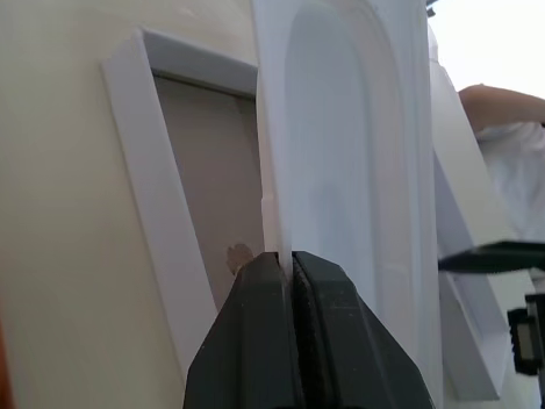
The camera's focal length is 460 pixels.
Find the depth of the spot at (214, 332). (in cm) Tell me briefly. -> That's 6.9 centimeters.
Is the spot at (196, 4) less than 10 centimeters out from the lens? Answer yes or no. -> No
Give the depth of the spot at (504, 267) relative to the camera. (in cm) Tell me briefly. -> The spot at (504, 267) sits about 27.2 centimeters away.
